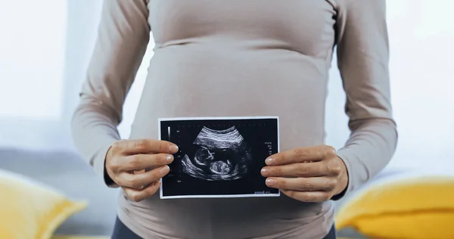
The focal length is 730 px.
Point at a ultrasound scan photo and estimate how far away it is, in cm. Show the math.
Location: (219, 156)
Edge pixels: (169, 165), (277, 148)
Apparent size = sqrt((277 - 169)^2 + (165 - 148)^2) = 109 px
Actual size ≈ 13.6 cm
Distance = focal length * actual size / apparent size = 730 * 13.6 / 109 = 91.1 cm
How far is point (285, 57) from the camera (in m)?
0.984
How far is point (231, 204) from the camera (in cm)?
95.1
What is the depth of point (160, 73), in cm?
100.4
